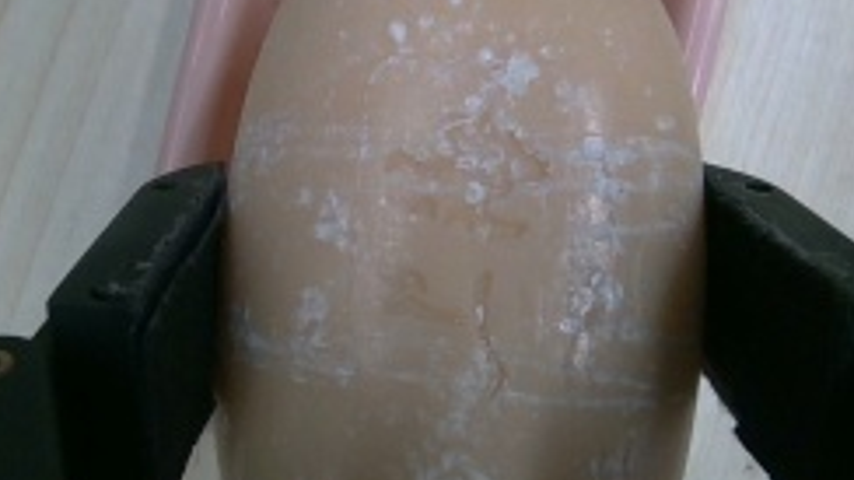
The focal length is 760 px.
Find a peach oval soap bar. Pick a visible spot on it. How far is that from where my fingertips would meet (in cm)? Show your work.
Where the fingertips would meet: pixel (454, 212), depth ≈ 11.2 cm
Peach oval soap bar: pixel (463, 250), depth ≈ 7.3 cm
Forward = object depth − fingertip depth = 7.3 − 11.2 = -3.9 cm
Right of the fingertips ≈ -0.3 cm
Down from the fingertips ≈ 0.1 cm
Total distance = √(forward² + right² + down²) = √((-3.9)² + (-0.3)² + 0.1²) = 3.9 cm
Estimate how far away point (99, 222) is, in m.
0.160
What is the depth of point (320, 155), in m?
0.076
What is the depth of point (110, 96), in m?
0.159
